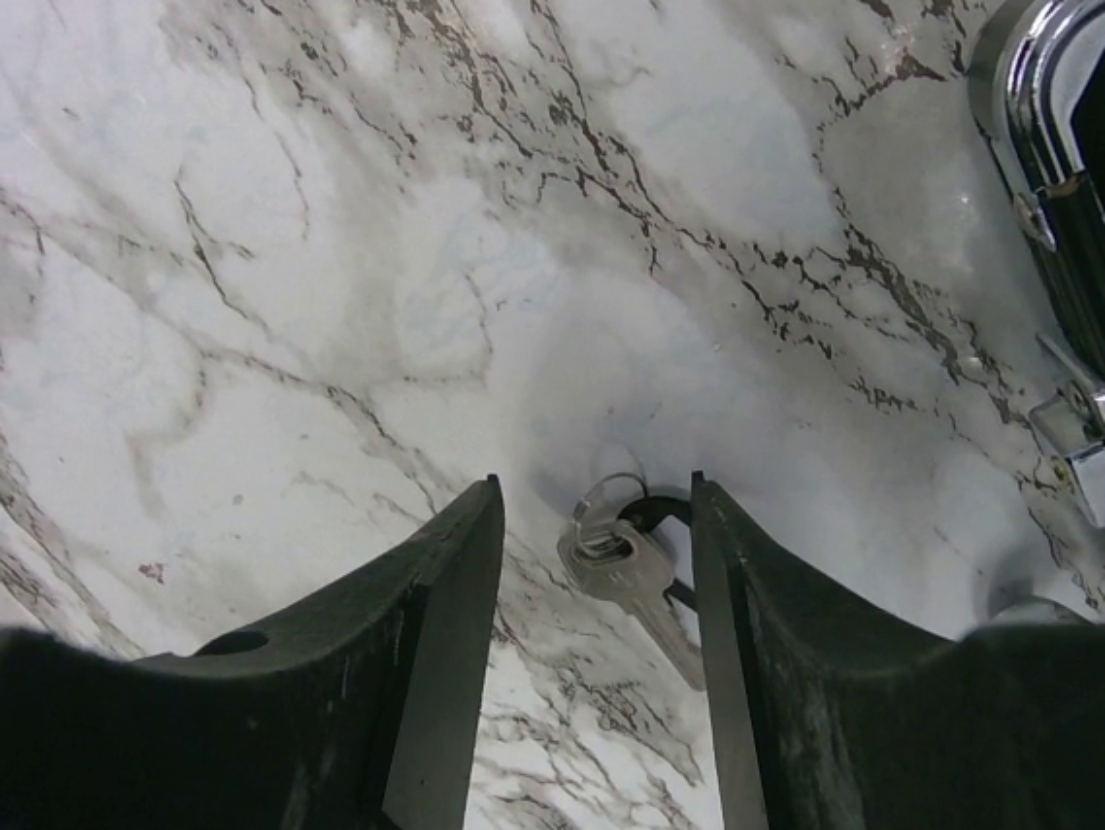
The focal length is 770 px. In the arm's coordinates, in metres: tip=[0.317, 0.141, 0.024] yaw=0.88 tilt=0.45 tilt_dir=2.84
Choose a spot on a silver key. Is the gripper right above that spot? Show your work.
Silver key: pixel (639, 584)
Spot straight below the gripper: (605, 469)
Gap right in the image: about 0.007 m
Gap up in the image: about -0.029 m
Image right, in the arm's axes = (cos(yaw), sin(yaw)) = (cos(0.88), sin(0.88)) = (0.637, 0.771)
Image up, in the arm's axes = (-sin(yaw), cos(yaw)) = (-0.771, 0.637)
Move = gap right * image right + gap up * image up = 0.007 * (0.637, 0.771) + (-0.029) * (-0.771, 0.637) = (0.027, -0.013) m
Goal = tip + move = (0.317, 0.141) + (0.027, -0.013) = (0.344, 0.128) m
Length of the move = sqrt(0.027^2 + (-0.013)^2) = 0.030 m
Lined up (within 0.02 m)? 0.030 >= 0.02, so no
